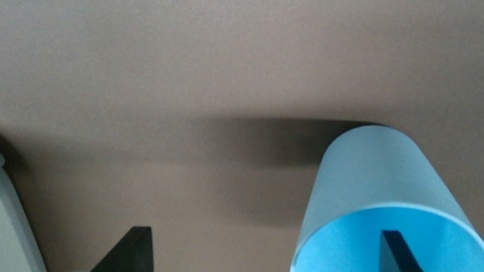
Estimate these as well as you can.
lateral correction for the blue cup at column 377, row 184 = 0.04 metres right
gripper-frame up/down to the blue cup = 0.03 metres up
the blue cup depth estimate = 0.15 metres
